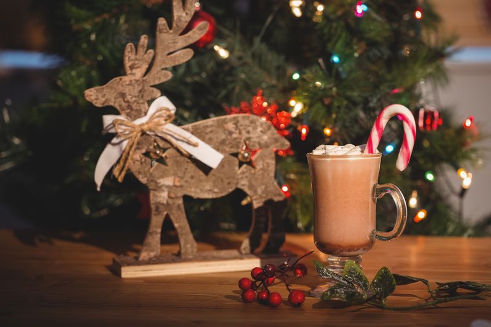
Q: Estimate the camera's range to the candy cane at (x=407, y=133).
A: It's roughly 81.8 centimetres from the lens.
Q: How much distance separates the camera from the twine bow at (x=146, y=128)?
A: The twine bow at (x=146, y=128) sits about 86.6 centimetres away.
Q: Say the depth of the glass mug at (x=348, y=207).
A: The camera is 79.8 centimetres from the glass mug at (x=348, y=207).
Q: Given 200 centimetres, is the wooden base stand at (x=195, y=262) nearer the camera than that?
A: Yep.
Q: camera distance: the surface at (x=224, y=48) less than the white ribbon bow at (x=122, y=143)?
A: Nope.
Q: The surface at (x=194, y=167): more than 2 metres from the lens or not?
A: Nope.
